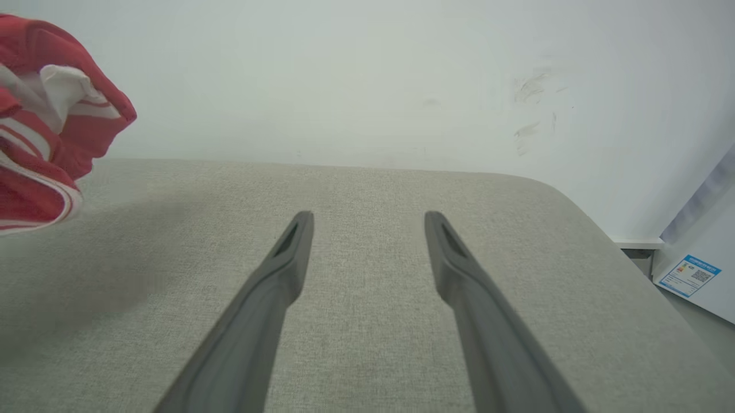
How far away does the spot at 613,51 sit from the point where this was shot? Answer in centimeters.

I'd estimate 48.6 centimeters.

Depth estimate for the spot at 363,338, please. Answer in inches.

8.3 inches from the camera.

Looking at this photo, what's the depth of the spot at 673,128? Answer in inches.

Its depth is about 22.1 inches.

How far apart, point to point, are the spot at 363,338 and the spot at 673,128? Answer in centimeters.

approx 79.1 centimeters

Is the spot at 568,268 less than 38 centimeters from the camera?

Yes

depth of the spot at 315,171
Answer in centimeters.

Approximately 43.3 centimeters.

